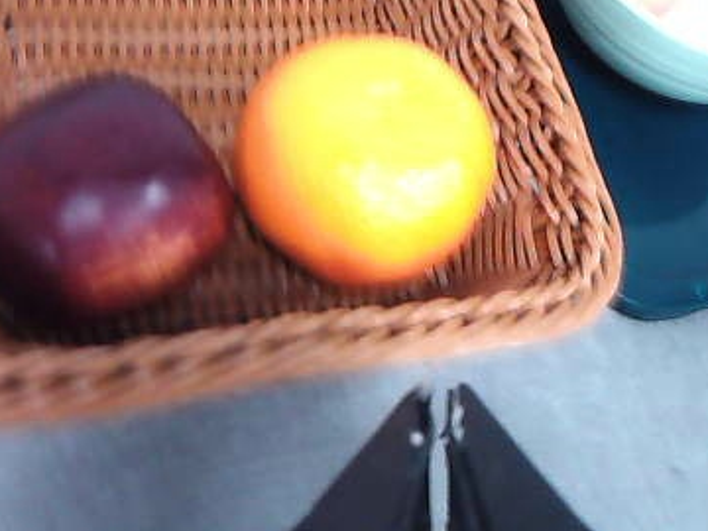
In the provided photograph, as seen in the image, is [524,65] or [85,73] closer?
[524,65]

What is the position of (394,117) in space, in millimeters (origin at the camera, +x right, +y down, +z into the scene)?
(11, -41, 244)

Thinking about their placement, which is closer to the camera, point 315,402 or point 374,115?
point 374,115

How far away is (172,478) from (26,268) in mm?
76

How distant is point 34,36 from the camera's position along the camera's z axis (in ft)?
1.000

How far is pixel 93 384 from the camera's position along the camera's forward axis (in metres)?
0.204

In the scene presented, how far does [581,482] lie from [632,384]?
41mm

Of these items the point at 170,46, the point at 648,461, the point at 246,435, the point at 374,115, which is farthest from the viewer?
the point at 170,46

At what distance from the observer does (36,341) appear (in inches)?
10.01

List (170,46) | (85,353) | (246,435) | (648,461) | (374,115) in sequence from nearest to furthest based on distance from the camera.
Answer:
(85,353) → (374,115) → (246,435) → (648,461) → (170,46)

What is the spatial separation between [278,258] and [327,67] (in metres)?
0.064

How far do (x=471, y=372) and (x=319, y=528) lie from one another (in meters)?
0.208

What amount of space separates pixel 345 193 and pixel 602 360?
0.123 m

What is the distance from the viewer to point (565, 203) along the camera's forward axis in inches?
10.16

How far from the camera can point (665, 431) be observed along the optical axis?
0.977 feet

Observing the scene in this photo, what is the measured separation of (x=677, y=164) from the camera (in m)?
0.351

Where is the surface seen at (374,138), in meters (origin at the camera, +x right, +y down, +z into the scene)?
(0.005, -0.034, 0.241)

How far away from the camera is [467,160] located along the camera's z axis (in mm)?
247

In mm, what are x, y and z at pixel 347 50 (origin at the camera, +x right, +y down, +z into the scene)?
(-2, -62, 257)

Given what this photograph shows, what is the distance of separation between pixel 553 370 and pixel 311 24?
156mm

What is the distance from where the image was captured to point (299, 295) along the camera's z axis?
0.282m

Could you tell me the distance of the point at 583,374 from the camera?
0.301m

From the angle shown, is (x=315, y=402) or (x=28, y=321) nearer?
(x=28, y=321)
